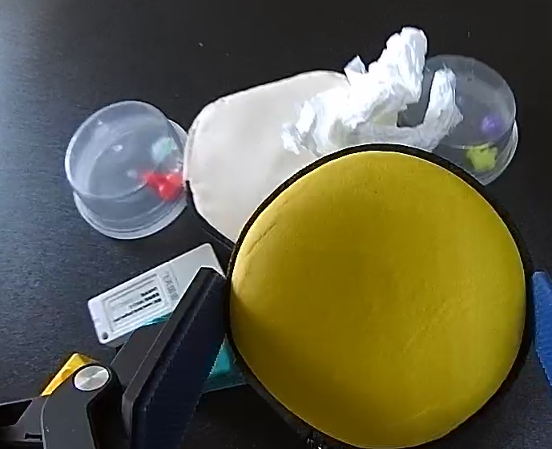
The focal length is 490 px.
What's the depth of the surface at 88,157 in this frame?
7.8 inches
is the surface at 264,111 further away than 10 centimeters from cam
Yes
